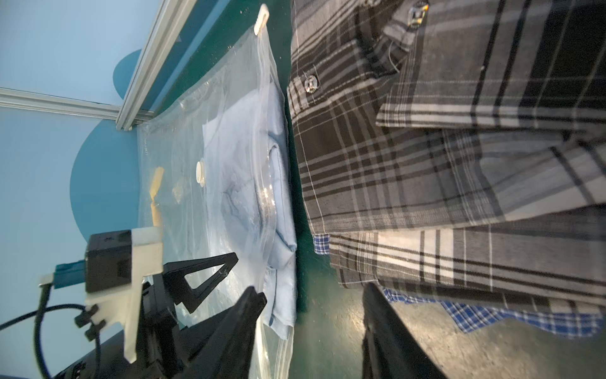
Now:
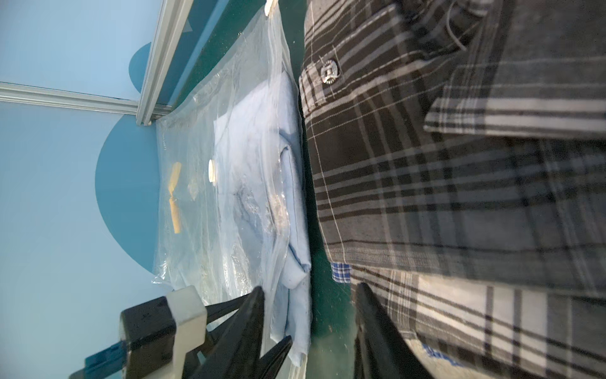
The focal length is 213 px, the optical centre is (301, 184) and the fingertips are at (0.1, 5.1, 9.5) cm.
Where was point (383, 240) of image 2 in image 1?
[353, 209]
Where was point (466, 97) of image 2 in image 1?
[400, 103]
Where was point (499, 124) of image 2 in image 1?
[418, 120]
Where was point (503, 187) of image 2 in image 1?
[423, 160]
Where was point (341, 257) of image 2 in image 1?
[321, 228]
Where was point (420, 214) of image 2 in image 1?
[377, 187]
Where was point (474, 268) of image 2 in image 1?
[411, 219]
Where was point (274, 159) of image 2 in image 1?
[264, 156]
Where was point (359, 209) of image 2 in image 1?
[335, 188]
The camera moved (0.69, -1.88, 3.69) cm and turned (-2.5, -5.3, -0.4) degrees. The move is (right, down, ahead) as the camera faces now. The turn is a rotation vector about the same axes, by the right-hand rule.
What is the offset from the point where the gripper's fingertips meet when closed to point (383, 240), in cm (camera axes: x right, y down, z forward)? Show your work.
In image 1: (353, 209)
Lens distortion: small
Corrected for the turn = (353, 209) rotated by (2.5, 5.3, 0.4) degrees = (374, 201)
Parallax in y = 201 - 240 = -39 px
Pixels from centre = 201 - 184 = 17 px
Depth = (focal length * move down - pixels from centre * move ahead) / parallax = (213 * (-1.88) - 17 * 3.69) / (-39) = (-400.44 - 62.73) / (-39) = -463.17 / (-39) = 11.9 cm
Right of the camera ≈ 4.6 cm
Down from the camera ≈ 2.9 cm
From the fingertips = (right, down, depth) - fingertips = (4.6, 2.9, 11.9) - (0.1, 5.1, 9.5) = (4.5, -2.2, 2.4) cm
Between the fingers? no
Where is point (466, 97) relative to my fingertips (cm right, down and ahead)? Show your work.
In image 1: (400, 103)
Lens distortion: small
Corrected for the turn = (400, 103) rotated by (2.5, 5.3, 0.4) degrees = (428, 89)
Parallax in x = 428 - 466 = -38 px
Pixels from centre = 428 - 301 = 127 px
Depth = (focal length * move right - pixels from centre * move ahead) / parallax = (213 * 0.69 - 127 * 3.69) / (-38) = (146.97 - 468.63) / (-38) = -321.66 / (-38) = 8.5 cm
Right of the camera ≈ 6.6 cm
Down from the camera ≈ -3.3 cm
From the fingertips = (right, down, depth) - fingertips = (6.6, -3.3, 8.5) - (0.1, 5.1, 9.5) = (6.5, -8.4, -1.0) cm
Between the fingers? no
